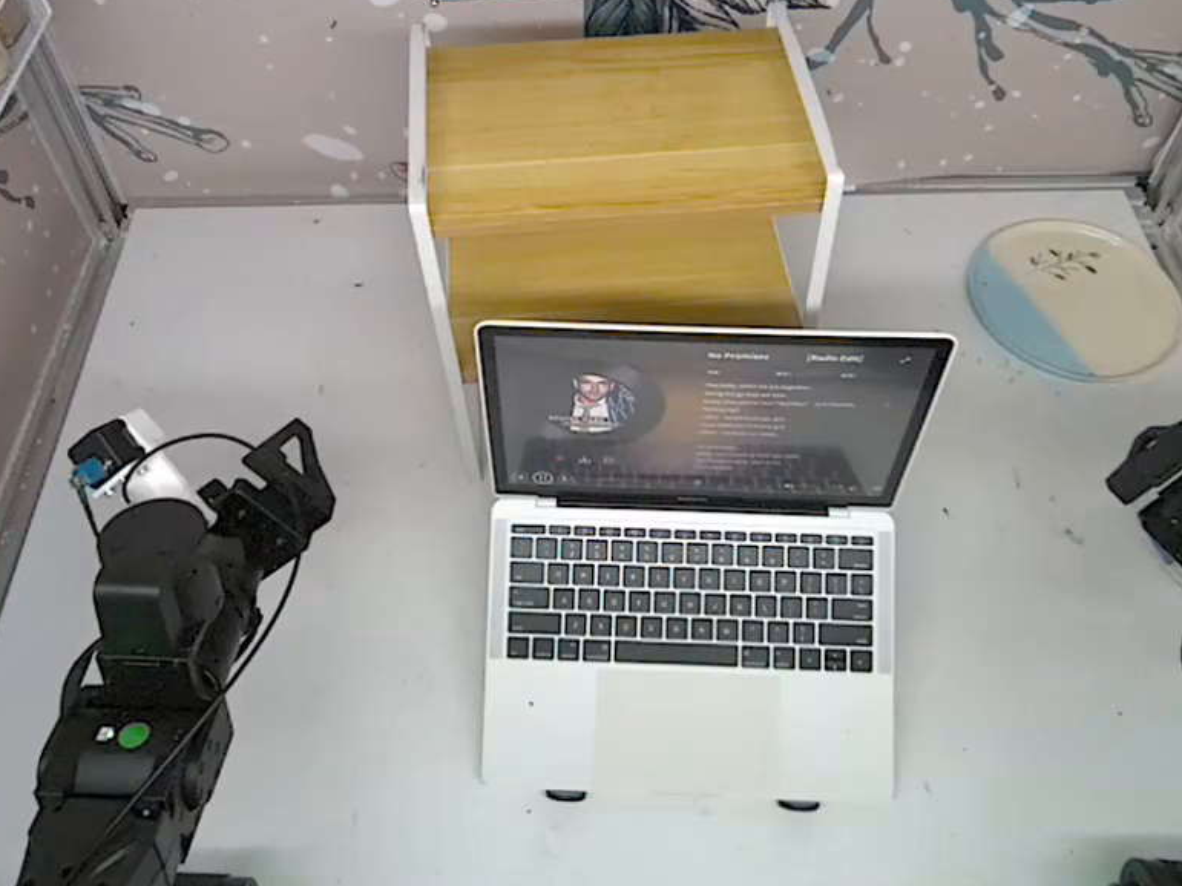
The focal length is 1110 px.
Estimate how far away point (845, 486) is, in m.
0.893
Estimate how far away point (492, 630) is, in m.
0.838
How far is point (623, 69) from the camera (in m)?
0.859
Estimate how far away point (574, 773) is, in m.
0.826
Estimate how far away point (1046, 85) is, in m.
1.210
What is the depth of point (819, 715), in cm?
82.6
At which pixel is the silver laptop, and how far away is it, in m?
(690, 534), 0.841 m
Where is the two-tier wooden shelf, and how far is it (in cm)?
(558, 175), 78.5 cm
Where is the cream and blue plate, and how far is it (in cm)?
(1069, 298), 113.6 cm
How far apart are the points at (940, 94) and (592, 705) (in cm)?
76.6
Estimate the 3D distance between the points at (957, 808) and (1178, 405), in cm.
46.8
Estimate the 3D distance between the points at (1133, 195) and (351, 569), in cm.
93.6
